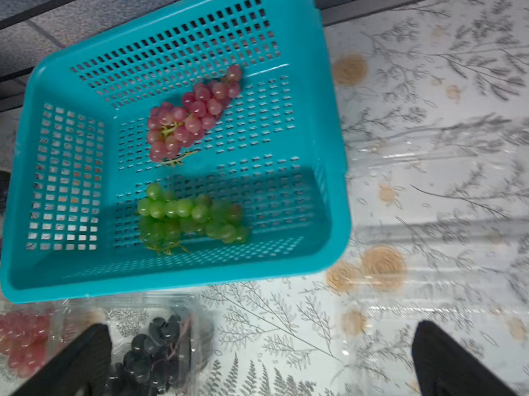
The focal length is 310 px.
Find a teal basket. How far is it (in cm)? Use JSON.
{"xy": [267, 160], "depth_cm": 35.8}
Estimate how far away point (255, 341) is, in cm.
31.6
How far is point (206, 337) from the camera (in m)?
0.334
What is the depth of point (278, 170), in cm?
35.0
